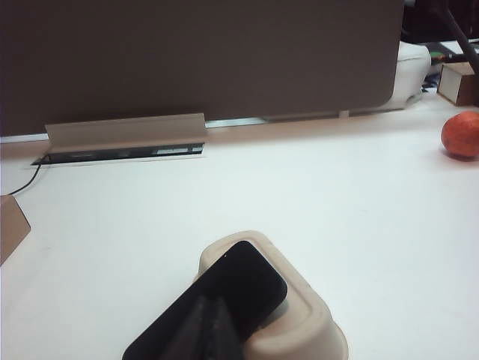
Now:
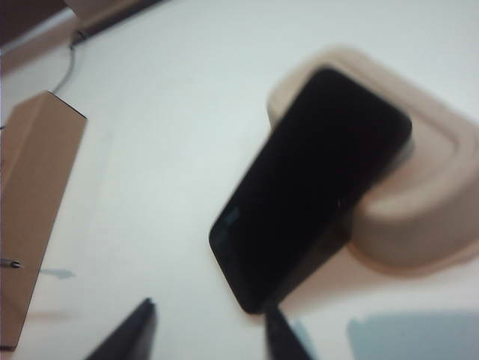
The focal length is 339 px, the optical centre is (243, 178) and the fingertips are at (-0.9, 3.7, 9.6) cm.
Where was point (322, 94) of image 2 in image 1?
[239, 255]
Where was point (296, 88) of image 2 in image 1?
[222, 249]
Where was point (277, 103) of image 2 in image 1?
[208, 256]
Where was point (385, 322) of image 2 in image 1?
out of view
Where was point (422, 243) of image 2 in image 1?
out of view
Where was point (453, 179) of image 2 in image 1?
[306, 332]
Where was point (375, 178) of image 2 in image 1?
[261, 322]
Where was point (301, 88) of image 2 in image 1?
[227, 248]
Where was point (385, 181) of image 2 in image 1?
[267, 326]
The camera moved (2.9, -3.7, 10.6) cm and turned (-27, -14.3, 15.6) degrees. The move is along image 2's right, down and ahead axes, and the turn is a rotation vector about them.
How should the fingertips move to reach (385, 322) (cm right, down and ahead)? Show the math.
In image 1: out of view, so can't triangulate
Depth ≈ 20.4 cm
Right of the camera = (x - centre x) × depth / focal length = (385 - 243) × 20.4 / 339 = 8.5 cm
Down from the camera = (y - centre y) × depth / focal length = (322 - 178) × 20.4 / 339 = 8.7 cm
Offset = (right, down, depth) - fingertips = (8.5, 8.7, 20.4) - (-0.9, 3.7, 9.6) = (9.4, 5.0, 10.8) cm
Between the fingers? no
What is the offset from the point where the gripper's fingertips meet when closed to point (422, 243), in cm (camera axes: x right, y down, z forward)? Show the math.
In image 1: out of view, so can't triangulate
Depth ≈ 19.9 cm
Right of the camera ≈ 10.4 cm
Down from the camera ≈ 3.7 cm
Offset = (right, down, depth) - fingertips = (10.4, 3.7, 19.9) - (-0.9, 3.7, 9.6) = (11.3, 0.0, 10.3) cm
Between the fingers? no
